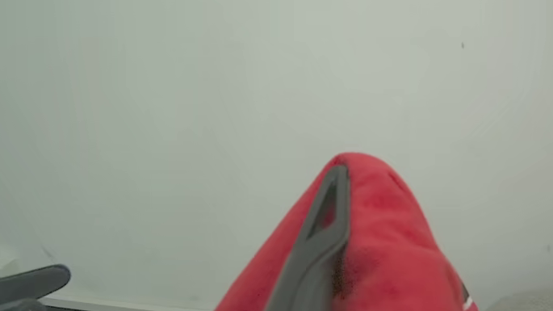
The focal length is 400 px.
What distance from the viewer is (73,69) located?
82.4cm

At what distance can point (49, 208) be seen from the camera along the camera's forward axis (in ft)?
3.170

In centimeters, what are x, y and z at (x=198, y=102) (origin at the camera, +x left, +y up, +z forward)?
(13.3, 9.4, 73.7)

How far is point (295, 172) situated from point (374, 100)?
0.633 ft

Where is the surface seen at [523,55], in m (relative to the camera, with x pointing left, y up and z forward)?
(-0.349, 0.144, 0.503)

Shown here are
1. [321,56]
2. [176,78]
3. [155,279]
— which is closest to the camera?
[321,56]

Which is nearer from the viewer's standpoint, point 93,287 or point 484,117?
point 484,117

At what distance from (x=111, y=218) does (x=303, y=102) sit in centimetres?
50.7

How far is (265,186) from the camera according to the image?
28.99 inches

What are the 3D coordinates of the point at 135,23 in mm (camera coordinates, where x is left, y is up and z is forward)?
(240, 228, 738)

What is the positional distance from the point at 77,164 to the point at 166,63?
31.9cm

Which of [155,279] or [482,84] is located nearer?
[482,84]

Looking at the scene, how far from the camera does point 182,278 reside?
883mm

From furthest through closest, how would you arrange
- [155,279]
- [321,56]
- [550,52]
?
1. [155,279]
2. [321,56]
3. [550,52]

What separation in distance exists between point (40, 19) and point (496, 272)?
94.6 cm

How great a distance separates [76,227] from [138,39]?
1.498 ft

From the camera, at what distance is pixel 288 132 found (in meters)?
0.686

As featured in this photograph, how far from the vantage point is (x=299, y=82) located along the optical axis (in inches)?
25.63

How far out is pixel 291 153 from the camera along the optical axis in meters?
0.697

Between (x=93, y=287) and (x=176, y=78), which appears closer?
(x=176, y=78)

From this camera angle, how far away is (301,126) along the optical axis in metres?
0.673

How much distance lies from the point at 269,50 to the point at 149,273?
1.837 feet

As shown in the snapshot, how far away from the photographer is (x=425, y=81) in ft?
1.868
